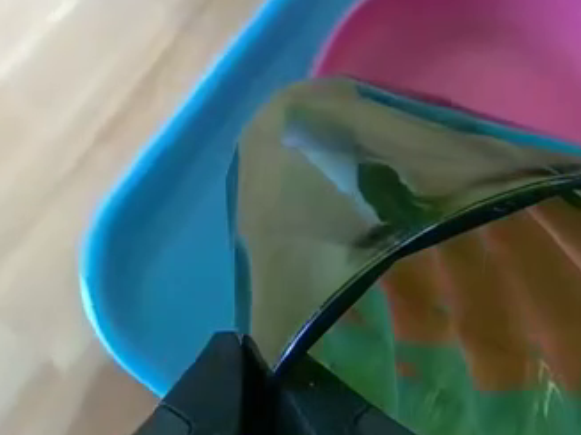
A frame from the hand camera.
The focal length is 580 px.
Is the spot at pixel 121,416 less than 12 cm out from the lens? (yes/no)
Answer:
no
quick q: the spot at pixel 55,157 under 50 cm from the cam? (yes/no)
Answer:
yes
So is the spot at pixel 173,221 further from the camera than 52 cm, would you say? (yes/no)
Answer:
no
